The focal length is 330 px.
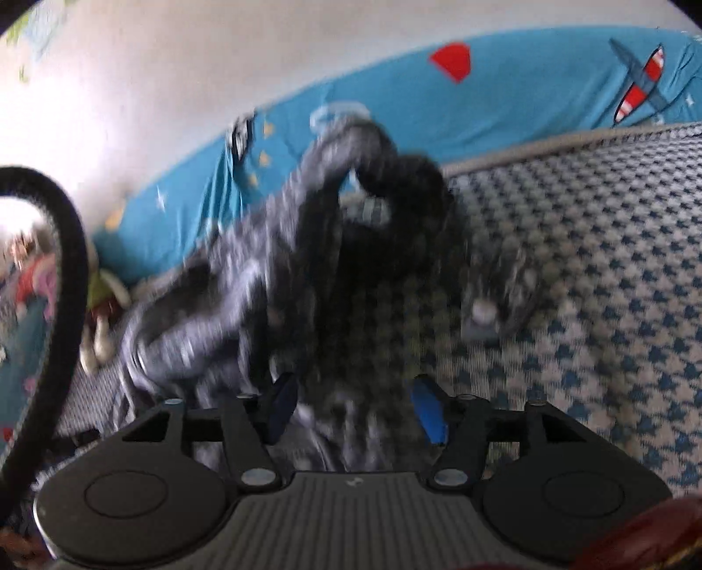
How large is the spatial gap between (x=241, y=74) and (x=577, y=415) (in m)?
0.61

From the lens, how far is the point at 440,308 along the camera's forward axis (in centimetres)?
25.1

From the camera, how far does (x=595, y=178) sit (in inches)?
10.31

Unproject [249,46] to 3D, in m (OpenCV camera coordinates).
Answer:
(-0.166, -0.415, 0.387)

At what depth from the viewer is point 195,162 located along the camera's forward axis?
1.542 ft

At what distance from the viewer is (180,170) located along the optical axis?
0.48 m

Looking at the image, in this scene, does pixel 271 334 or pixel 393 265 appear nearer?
pixel 271 334

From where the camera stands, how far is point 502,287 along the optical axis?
0.21 meters

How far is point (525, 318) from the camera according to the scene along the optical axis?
19.9 cm

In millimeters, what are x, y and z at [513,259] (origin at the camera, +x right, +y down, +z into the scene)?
(115, -31, 213)

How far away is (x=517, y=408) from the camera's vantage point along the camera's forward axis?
17.1cm

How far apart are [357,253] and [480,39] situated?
1.155 ft

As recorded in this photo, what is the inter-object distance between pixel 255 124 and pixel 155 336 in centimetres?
35.2

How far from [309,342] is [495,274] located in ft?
0.45

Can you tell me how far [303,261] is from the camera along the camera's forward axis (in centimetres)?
19.8

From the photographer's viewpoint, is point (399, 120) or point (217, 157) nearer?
point (399, 120)

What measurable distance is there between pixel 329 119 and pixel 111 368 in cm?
53.3

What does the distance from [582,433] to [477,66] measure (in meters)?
0.44

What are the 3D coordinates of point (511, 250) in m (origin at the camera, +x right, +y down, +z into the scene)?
(0.118, -0.039, 0.220)

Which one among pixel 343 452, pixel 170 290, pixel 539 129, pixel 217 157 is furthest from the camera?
pixel 217 157

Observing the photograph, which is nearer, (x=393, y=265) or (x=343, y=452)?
(x=343, y=452)

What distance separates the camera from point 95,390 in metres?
0.43

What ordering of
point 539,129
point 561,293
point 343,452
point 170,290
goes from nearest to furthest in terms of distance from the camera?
1. point 343,452
2. point 561,293
3. point 170,290
4. point 539,129
